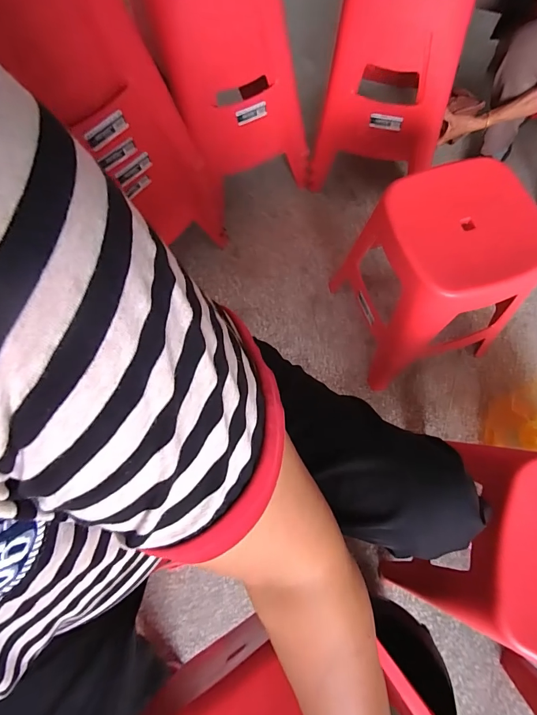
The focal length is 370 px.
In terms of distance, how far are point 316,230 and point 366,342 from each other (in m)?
0.415

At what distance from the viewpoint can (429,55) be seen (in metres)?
0.812

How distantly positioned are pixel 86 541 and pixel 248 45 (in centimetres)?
103.3

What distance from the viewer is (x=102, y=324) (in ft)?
0.354

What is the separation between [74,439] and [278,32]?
3.501ft

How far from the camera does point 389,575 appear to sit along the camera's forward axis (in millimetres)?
876

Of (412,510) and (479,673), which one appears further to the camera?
(479,673)

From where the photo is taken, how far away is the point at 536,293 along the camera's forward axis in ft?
3.526

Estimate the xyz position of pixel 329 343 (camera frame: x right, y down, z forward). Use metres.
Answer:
(0.196, -0.044, 1.133)

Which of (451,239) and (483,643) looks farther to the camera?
(483,643)

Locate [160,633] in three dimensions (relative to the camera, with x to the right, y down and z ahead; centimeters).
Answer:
(-24.6, 65.1, 93.1)

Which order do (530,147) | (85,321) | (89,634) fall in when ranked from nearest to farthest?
(85,321), (89,634), (530,147)

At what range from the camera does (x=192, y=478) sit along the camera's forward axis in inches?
5.99

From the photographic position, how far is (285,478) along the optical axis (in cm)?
21.6

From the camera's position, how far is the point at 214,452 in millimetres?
153

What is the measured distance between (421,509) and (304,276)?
3.063ft

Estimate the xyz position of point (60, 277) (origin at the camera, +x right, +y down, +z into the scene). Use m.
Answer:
(-0.051, -0.020, 0.099)

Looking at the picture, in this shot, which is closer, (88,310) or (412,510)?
(88,310)

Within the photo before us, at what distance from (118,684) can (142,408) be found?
54.7cm

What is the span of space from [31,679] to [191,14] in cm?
110.1

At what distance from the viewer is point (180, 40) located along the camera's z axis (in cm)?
78.8

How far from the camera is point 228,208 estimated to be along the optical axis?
1273 millimetres

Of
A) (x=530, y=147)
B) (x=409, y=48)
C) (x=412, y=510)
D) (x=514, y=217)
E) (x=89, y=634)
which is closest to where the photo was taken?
(x=412, y=510)
